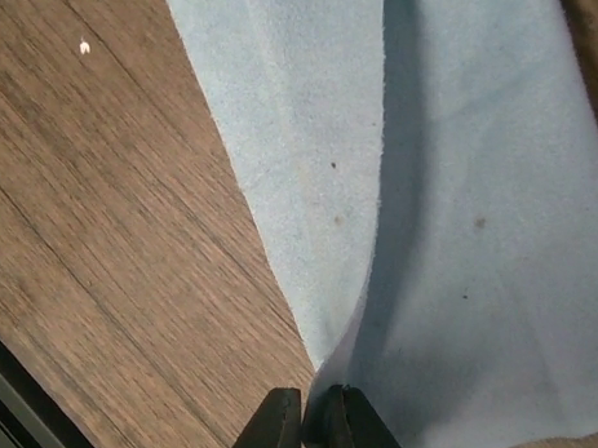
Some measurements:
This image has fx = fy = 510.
Question: The cloth at (388, 72): still ahead of the fingertips after they advance 3cm in the direction they face? Answer in JSON.
Answer: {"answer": false}

Question: Is the cloth at (388, 72) leftwards compared to the claw? Answer in JSON.
Answer: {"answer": false}

Question: Looking through the wrist camera, do I go up or down to face the cloth at (388, 72) head-on? Answer in JSON.
Answer: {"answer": "up"}

